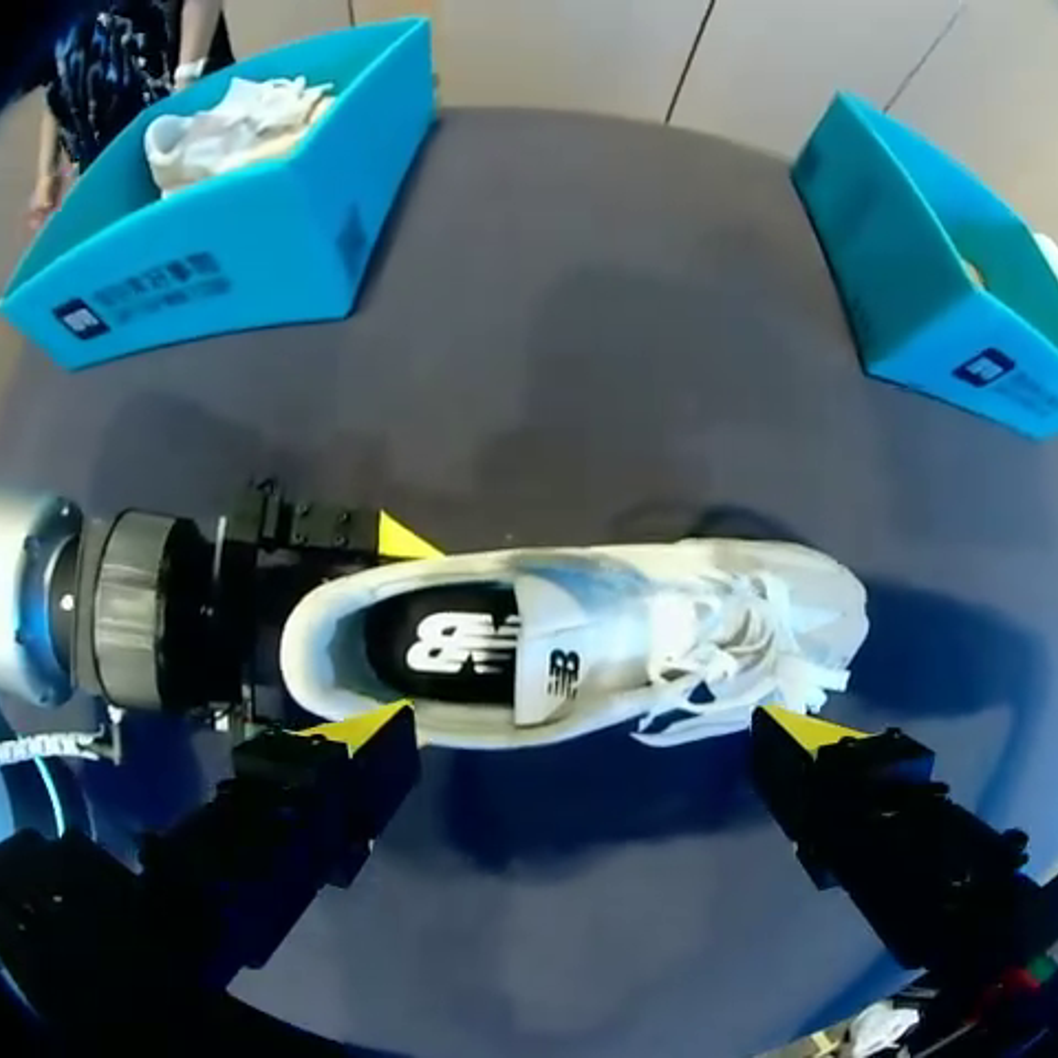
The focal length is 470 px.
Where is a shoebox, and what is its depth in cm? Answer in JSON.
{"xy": [263, 243], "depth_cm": 18.1}
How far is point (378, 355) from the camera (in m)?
0.27
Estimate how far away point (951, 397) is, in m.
0.33
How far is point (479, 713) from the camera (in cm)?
18.4
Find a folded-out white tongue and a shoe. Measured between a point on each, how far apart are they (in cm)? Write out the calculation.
Folded-out white tongue: pixel (578, 651), depth ≈ 15.2 cm
Shoe: pixel (735, 616), depth ≈ 18.1 cm
Offset across the image ≈ 6.4 cm
Depth offset = 18.1 - 15.2 = 2.9 cm
Straight-line distance = √(offset across the image² + depth offset²) = √(6.4² + 2.9²) = 7.0 cm
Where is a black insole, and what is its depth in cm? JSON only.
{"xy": [439, 644], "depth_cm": 20.1}
